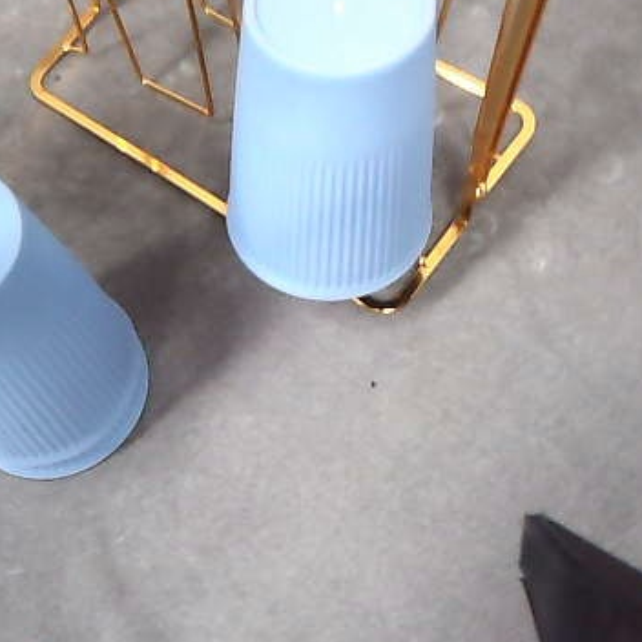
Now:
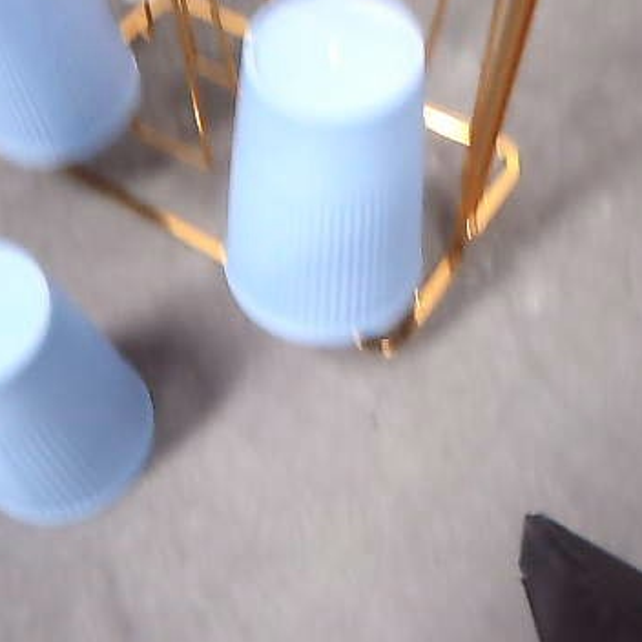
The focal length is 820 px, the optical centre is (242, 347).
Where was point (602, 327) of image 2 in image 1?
[610, 290]
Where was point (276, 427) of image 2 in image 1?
[274, 387]
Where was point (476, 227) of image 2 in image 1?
[486, 184]
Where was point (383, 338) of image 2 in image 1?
[385, 299]
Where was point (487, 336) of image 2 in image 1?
[492, 297]
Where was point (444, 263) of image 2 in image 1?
[451, 223]
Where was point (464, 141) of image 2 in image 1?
[474, 94]
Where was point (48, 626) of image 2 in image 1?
[41, 583]
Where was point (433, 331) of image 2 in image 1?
[435, 291]
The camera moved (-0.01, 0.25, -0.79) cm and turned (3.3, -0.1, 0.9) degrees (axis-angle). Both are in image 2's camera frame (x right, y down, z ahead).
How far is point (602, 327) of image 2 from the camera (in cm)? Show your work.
Match in image 1: (610, 290)
Lens distortion: small
Without the rotation = (610, 290) rotated by (-3.3, 0.1, -0.9) degrees = (610, 332)
Disparity in x = 610 - 602 = 8 px, too small to triangulate
Depth by eye ≈ 36.6 cm
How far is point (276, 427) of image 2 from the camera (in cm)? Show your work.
Match in image 1: (274, 387)
Lens distortion: small
Without the rotation = (274, 387) rotated by (-3.3, 0.1, -0.9) degrees = (277, 434)
Disparity in y = 434 - 427 = 7 px, too small to triangulate
Depth by eye ≈ 36.1 cm
